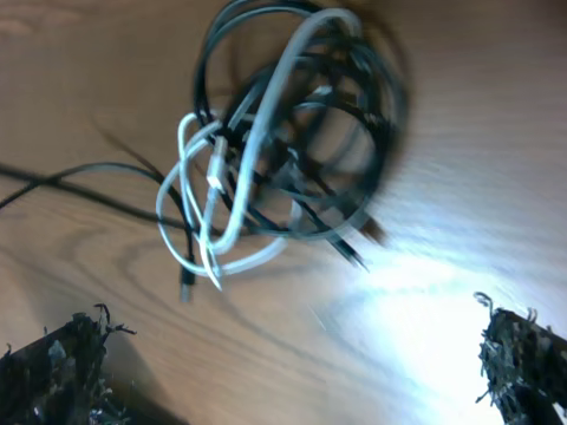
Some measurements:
The distance from the camera to the spot at pixel 331,231 is 23.9 cm.
Given the spot at pixel 234,320 and the spot at pixel 357,169, the farther one from the lens is the spot at pixel 234,320.
Behind the spot at pixel 298,275, at a greater camera distance, sits the spot at pixel 27,237, by 18.3 cm.
A string stretched from the spot at pixel 199,201 to the spot at pixel 331,231 would measure 10.9 cm.
From the lens, the spot at pixel 199,266 is about 30.7 cm away.
The actual distance between the spot at pixel 357,169 and the spot at pixel 234,320 is close to 15.9 cm.
By my estimate, the spot at pixel 199,201 is 29.0 cm from the camera.
The distance from the spot at pixel 27,237 to the spot at pixel 298,275 is 35.8 cm.
